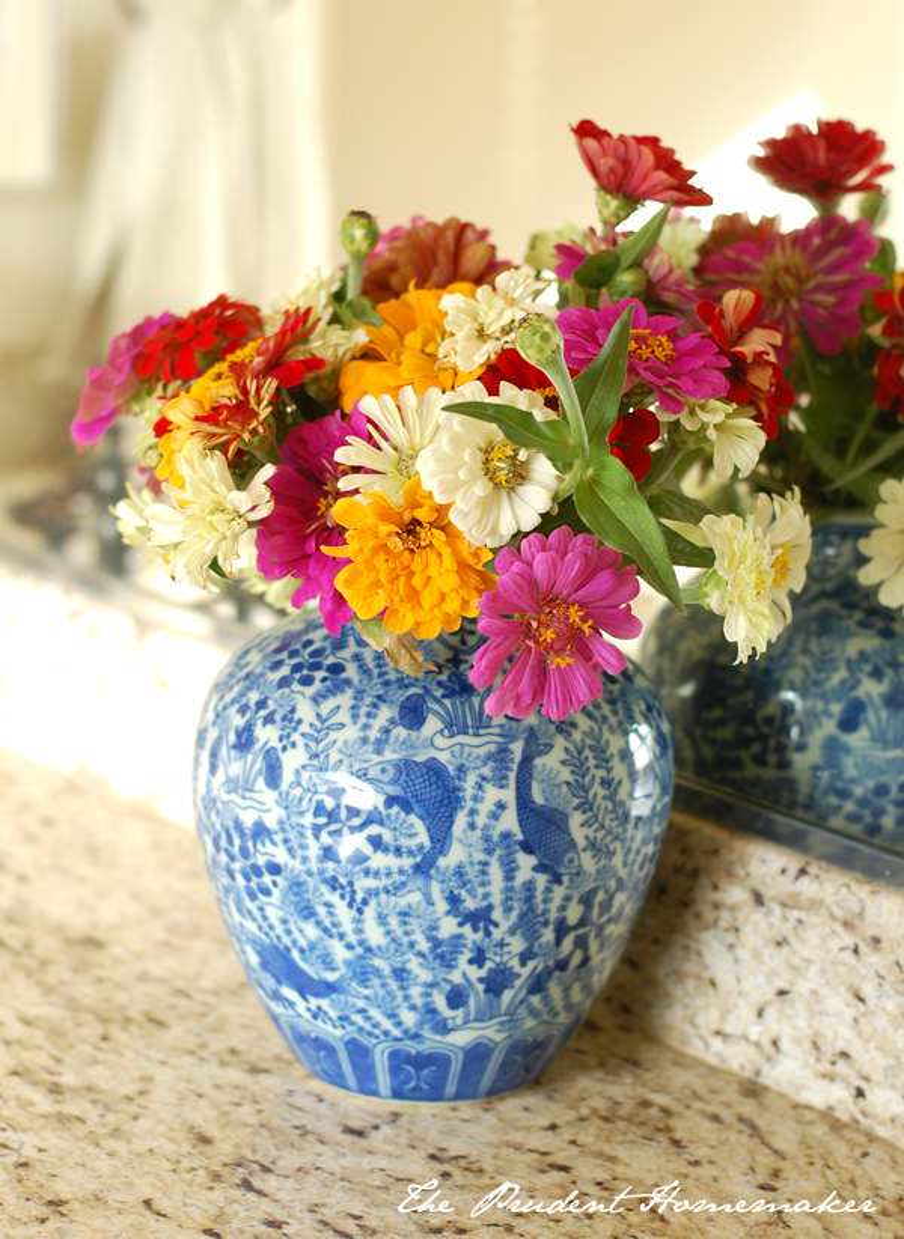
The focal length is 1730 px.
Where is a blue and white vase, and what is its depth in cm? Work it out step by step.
Position in the image: (422, 855)
Opposite edges: (214, 693), (598, 991)
Size in the image = √((598 − 214)² + (991 − 693)²) = 486 px
Real size ≈ 20.5 cm
Distance from the camera = focal length × real size / size in the image = 1730 × 20.5 / 486 = 73.0 cm
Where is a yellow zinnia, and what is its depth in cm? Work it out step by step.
Position in the image: (409, 562)
Opposite edges: (333, 505), (475, 614)
Size in the image = √((475 − 333)² + (614 − 505)²) = 179 px
Real size ≈ 6.6 cm
Distance from the camera = focal length × real size / size in the image = 1730 × 6.6 / 179 = 63.8 cm
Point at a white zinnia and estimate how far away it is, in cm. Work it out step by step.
Position in the image: (488, 468)
Opposite edges: (469, 383), (505, 541)
Size in the image = √((505 − 469)² + (541 − 383)²) = 162 px
Real size ≈ 5.9 cm
Distance from the camera = focal length × real size / size in the image = 1730 × 5.9 / 162 = 63.0 cm
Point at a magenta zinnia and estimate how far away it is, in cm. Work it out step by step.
Position in the image: (309, 514)
Opposite edges: (321, 417), (327, 631)
Size in the image = √((327 − 321)² + (631 − 417)²) = 214 px
Real size ≈ 8.5 cm
Distance from the camera = focal length × real size / size in the image = 1730 × 8.5 / 214 = 68.7 cm
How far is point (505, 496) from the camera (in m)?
0.64
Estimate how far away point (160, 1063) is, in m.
0.84
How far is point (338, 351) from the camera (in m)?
0.71
